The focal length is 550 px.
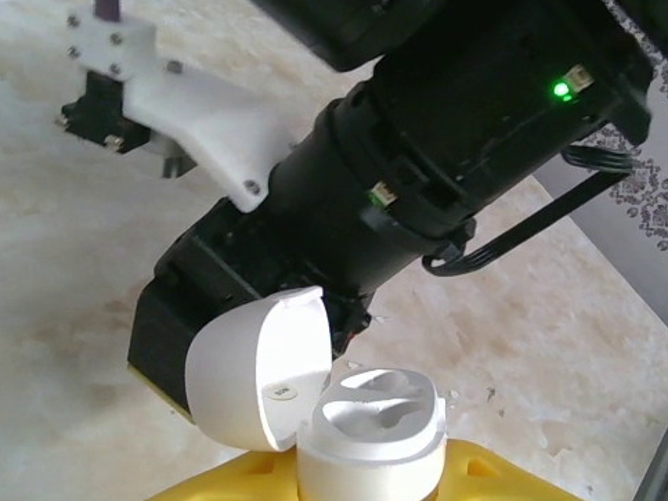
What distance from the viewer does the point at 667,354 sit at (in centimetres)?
59.6

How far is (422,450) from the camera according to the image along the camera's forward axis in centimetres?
7.0

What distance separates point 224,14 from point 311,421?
557 millimetres

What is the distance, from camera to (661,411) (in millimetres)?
506

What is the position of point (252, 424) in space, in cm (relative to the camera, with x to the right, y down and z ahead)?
(-1.1, 2.3, 7.1)

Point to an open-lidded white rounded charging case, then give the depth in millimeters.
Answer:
[371,444], 68 millimeters

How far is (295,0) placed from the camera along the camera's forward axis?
123mm

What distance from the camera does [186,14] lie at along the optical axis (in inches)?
20.34

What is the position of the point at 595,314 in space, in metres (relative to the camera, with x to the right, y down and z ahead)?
(0.279, 0.068, 0.562)

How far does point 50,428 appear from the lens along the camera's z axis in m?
0.231

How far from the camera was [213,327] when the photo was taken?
79mm

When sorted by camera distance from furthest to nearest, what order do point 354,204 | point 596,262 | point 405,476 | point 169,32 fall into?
point 596,262 → point 169,32 → point 354,204 → point 405,476

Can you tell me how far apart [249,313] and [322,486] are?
0.084 ft

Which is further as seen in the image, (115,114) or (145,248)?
(145,248)

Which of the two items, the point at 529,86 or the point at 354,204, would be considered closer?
the point at 529,86

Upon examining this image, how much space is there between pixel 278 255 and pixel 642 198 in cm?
69.0

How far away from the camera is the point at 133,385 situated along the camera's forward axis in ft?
0.859

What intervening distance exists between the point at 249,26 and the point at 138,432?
447mm
